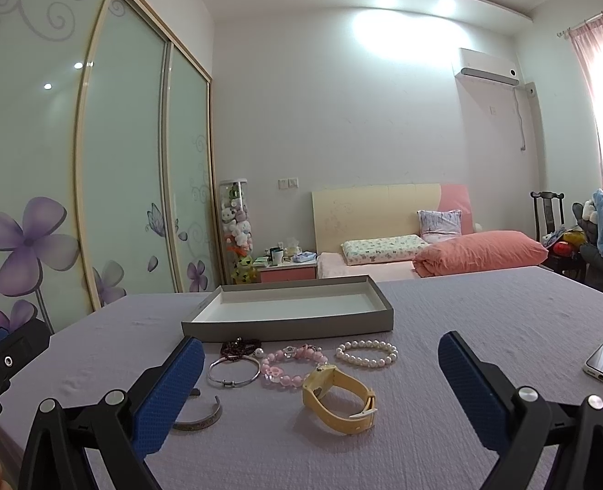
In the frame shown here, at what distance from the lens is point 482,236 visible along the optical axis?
1365 millimetres

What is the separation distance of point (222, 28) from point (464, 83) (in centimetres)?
263.1

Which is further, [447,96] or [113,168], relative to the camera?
[447,96]

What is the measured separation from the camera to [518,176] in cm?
232.9

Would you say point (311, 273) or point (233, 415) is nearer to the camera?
point (233, 415)

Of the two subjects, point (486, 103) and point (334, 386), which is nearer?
point (334, 386)

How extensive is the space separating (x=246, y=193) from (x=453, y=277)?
2.103 m

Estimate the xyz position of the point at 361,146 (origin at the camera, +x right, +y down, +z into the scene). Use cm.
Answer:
(53.2, -89.3, 240.9)

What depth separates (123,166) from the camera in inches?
48.03

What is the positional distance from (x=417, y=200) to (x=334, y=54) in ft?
5.346

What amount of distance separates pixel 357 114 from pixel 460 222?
1378mm

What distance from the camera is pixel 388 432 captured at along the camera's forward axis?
0.198 metres

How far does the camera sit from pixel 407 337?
1.209 ft

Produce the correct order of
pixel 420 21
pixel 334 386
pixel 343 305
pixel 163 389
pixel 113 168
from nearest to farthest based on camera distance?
pixel 163 389 → pixel 334 386 → pixel 343 305 → pixel 113 168 → pixel 420 21

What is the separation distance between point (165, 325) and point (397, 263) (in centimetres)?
175.1

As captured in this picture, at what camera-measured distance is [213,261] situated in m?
2.421

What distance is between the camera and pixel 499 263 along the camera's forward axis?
117.7 cm

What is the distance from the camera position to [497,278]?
54.5 cm

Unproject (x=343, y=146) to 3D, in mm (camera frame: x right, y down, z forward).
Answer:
(366, -887, 2417)

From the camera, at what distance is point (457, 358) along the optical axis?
8.2 centimetres

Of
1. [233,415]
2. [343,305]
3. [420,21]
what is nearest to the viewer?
[233,415]

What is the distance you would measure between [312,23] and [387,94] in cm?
111.4

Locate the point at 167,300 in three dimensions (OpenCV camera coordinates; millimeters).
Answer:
(-339, 136, 650)
